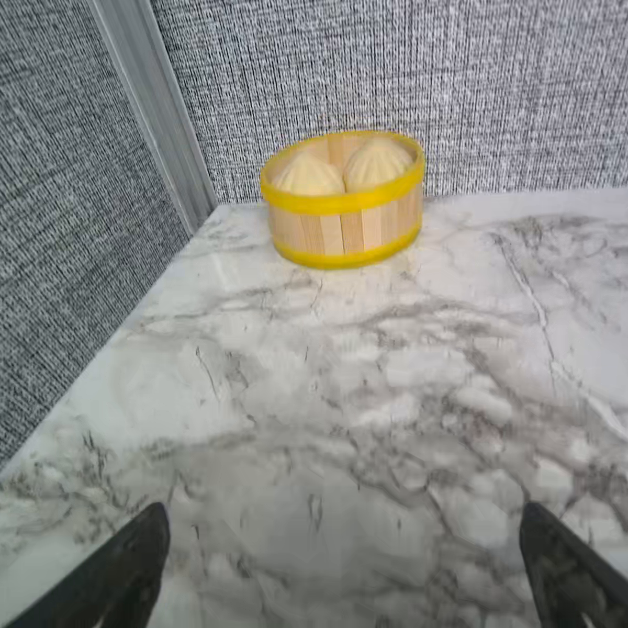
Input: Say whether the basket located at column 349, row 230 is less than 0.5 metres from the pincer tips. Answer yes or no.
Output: Yes.
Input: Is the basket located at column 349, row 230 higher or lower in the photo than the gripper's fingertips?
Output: Higher.
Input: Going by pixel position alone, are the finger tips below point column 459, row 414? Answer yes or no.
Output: Yes.
